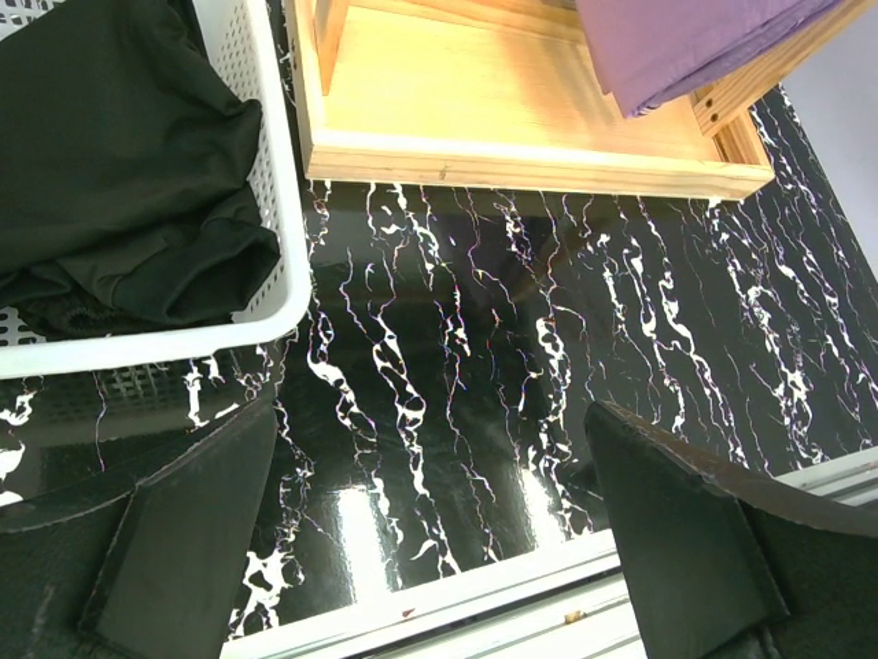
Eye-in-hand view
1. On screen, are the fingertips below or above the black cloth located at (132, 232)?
below
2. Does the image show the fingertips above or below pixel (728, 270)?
below
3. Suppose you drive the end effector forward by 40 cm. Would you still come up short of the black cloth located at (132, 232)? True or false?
false
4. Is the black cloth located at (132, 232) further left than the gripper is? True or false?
true
